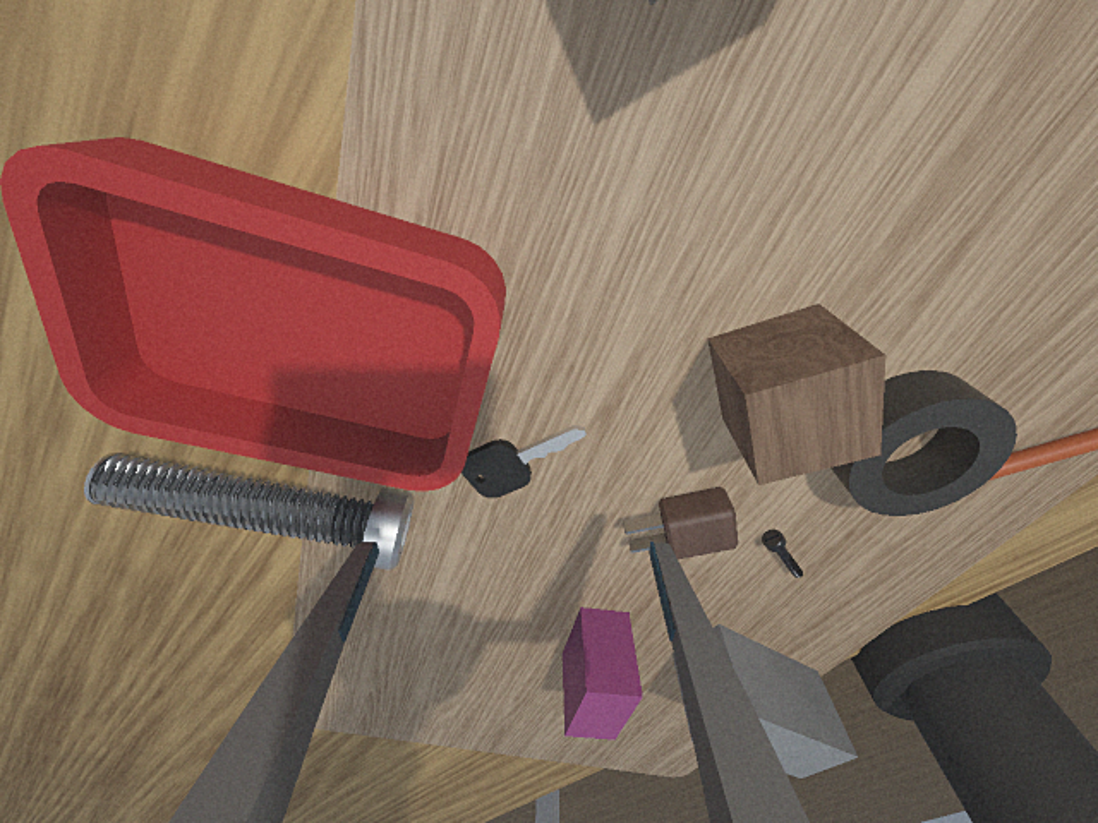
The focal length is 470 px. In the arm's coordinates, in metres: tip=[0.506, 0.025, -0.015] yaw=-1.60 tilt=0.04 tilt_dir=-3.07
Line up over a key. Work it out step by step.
Key: pixel (510, 463)
Spot straight below the gripper: (519, 460)
Offset right in the picture ≈ -0.004 m
Offset up in the picture ≈ -0.001 m
Picture right, in the arm's axes = (cos(yaw), sin(yaw)) = (cos(-1.60), sin(-1.60)) = (-0.029, -1.000)
Picture up, in the arm's axes = (-sin(yaw), cos(yaw)) = (1.000, -0.029)
Move = offset right · picture right + offset up · picture up = -0.004 · (-0.029, -1.000) + (-0.001) · (1.000, -0.029) = (-0.001, 0.004) m
Goal = tip + move = (0.506, 0.025) + (-0.001, 0.004) = (0.505, 0.029) m
Distance to move = √((-0.001)² + 0.004²) = 0.004 m
Lined up already (within 0.02 m)? 0.004 < 0.02, so yes
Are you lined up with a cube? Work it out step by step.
Cube: pixel (800, 393)
Spot straight below the gripper: (519, 460)
Offset right in the picture ≈ 0.081 m
Offset up in the picture ≈ 0.052 m
Picture right, in the arm's axes = (cos(yaw), sin(yaw)) = (cos(-1.60), sin(-1.60)) = (-0.029, -1.000)
Picture up, in the arm's axes = (-sin(yaw), cos(yaw)) = (1.000, -0.029)
Move = offset right · picture right + offset up · picture up = 0.081 · (-0.029, -1.000) + 0.052 · (1.000, -0.029) = (0.050, -0.083) m
Goal = tip + move = (0.506, 0.025) + (0.050, -0.083) = (0.556, -0.058) m
Distance to move = √(0.050² + (-0.083)²) = 0.097 m
Lined up (within 0.02 m)? 0.097 ≥ 0.02, so no
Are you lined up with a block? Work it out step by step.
Block: pixel (599, 674)
Spot straight below the gripper: (519, 460)
Offset right in the picture ≈ 0.035 m
Offset up in the picture ≈ -0.106 m
Picture right, in the arm's axes = (cos(yaw), sin(yaw)) = (cos(-1.60), sin(-1.60)) = (-0.029, -1.000)
Picture up, in the arm's axes = (-sin(yaw), cos(yaw)) = (1.000, -0.029)
Move = offset right · picture right + offset up · picture up = 0.035 · (-0.029, -1.000) + (-0.106) · (1.000, -0.029) = (-0.107, -0.032) m
Goal = tip + move = (0.506, 0.025) + (-0.107, -0.032) = (0.399, -0.007) m
Distance to move = √((-0.107)² + (-0.032)²) = 0.112 m
Lined up (within 0.02 m)? 0.112 ≥ 0.02, so no
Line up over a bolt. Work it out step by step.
Bolt: pixel (251, 504)
Spot straight below the gripper: (519, 460)
Offset right in the picture ≈ -0.100 m
Offset up in the picture ≈ -0.007 m
Picture right, in the arm's axes = (cos(yaw), sin(yaw)) = (cos(-1.60), sin(-1.60)) = (-0.029, -1.000)
Picture up, in the arm's axes = (-sin(yaw), cos(yaw)) = (1.000, -0.029)
Move = offset right · picture right + offset up · picture up = -0.100 · (-0.029, -1.000) + (-0.007) · (1.000, -0.029) = (-0.004, 0.100) m
Goal = tip + move = (0.506, 0.025) + (-0.004, 0.100) = (0.502, 0.125) m
Distance to move = √((-0.004)² + 0.100²) = 0.100 m
Lined up already (within 0.02 m)? 0.100 ≥ 0.02, so no
